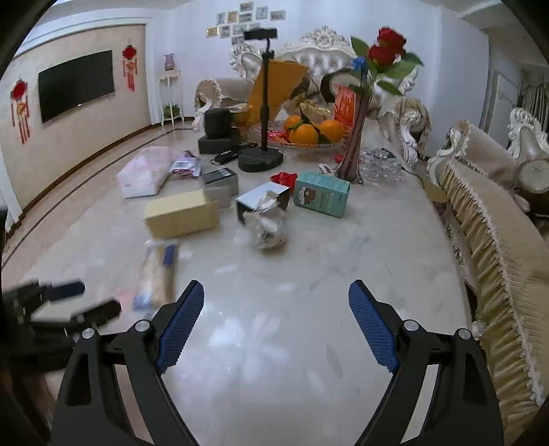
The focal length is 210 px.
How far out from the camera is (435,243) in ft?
0.986

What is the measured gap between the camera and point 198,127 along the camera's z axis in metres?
1.413

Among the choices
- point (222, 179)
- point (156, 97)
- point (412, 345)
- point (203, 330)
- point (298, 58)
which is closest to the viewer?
point (412, 345)

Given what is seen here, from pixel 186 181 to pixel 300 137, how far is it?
0.947 ft

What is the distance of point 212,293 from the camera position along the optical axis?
0.226 m

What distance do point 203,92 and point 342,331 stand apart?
170.5cm

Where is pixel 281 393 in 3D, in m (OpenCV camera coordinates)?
(0.004, 0.149, 0.144)

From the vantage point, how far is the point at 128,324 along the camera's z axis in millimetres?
178

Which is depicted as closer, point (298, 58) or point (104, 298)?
point (104, 298)

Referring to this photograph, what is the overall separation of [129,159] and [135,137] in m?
1.128

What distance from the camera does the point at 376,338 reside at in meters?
0.076

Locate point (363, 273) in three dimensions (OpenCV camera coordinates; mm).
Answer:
(113, 62, 254)

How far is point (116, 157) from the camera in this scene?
198.7 centimetres

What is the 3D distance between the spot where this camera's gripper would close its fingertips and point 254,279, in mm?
121

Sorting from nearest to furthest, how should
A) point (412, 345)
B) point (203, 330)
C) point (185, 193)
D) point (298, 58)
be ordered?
point (412, 345)
point (203, 330)
point (185, 193)
point (298, 58)

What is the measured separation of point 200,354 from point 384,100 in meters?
1.899

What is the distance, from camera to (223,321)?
0.655 feet

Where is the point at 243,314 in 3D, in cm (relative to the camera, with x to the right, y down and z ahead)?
(-3.6, 9.3, 20.8)

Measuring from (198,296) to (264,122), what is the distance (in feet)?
1.488

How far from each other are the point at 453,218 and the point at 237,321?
3.505 ft

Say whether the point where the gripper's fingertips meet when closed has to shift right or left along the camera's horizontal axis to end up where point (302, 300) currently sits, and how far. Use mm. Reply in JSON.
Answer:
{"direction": "right", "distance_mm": 27}

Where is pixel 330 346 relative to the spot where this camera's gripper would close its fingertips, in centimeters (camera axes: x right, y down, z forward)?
(5.2, 8.3, 5.2)

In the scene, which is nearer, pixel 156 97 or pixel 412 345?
pixel 412 345

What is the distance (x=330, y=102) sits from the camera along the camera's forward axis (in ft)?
4.749

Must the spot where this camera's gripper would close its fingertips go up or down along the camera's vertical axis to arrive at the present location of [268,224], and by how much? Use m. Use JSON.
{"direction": "up", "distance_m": 0.038}

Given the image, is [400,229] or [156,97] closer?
[400,229]

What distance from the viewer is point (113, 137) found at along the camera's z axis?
7.372 feet
